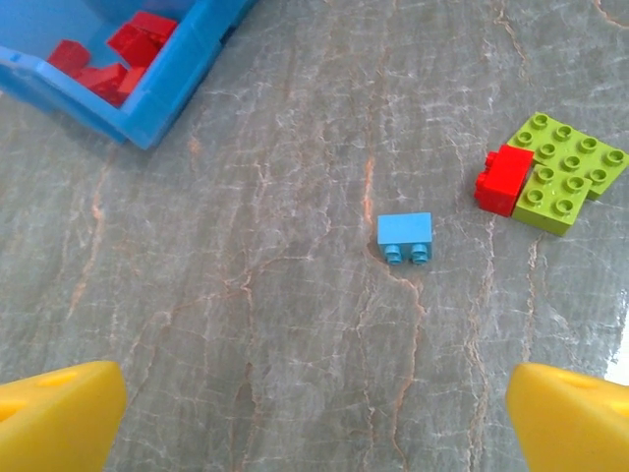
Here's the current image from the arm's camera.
From where the picture was taken, the blue brick at 405,239 is about twenty-three centimetres away.
The depth of the spot at pixel 53,78 is twenty-eight centimetres.
The distance from the camera to the spot at pixel 369,413 is twenty-three centimetres.
Of the two, the spot at pixel 531,186 and the spot at pixel 46,55, the farther is the spot at pixel 46,55.
